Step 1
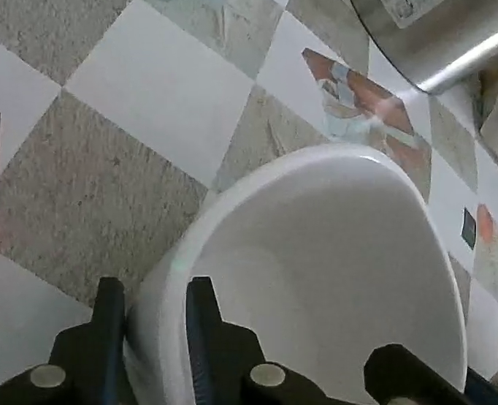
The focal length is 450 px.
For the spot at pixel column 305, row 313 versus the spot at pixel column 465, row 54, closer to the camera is the spot at pixel column 305, row 313.
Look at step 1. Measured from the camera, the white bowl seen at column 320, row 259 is 15.9 cm away.
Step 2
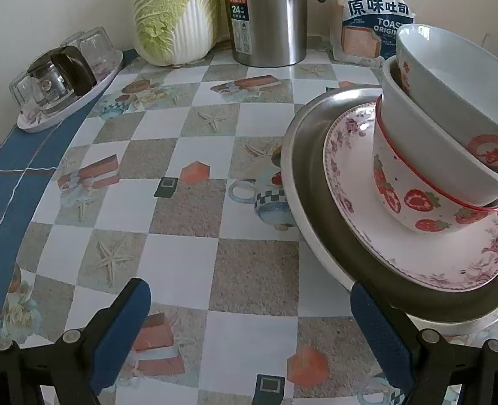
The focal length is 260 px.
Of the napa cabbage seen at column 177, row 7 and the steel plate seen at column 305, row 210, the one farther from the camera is the napa cabbage.
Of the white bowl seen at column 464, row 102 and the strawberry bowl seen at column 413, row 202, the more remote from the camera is the strawberry bowl.
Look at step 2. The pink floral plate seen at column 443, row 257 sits 15.1 cm from the camera.
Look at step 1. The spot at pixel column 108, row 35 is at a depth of 16.0 cm.
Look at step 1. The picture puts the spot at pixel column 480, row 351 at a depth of 26.5 cm.
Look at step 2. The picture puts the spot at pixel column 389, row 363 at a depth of 6.8 cm.
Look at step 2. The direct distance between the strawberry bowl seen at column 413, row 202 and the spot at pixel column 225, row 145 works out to 19.9 cm.
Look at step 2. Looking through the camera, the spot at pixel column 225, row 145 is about 27.7 cm away.
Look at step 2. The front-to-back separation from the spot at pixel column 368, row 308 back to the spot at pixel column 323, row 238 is 5.3 cm.
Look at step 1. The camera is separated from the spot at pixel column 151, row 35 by 17.2 cm.
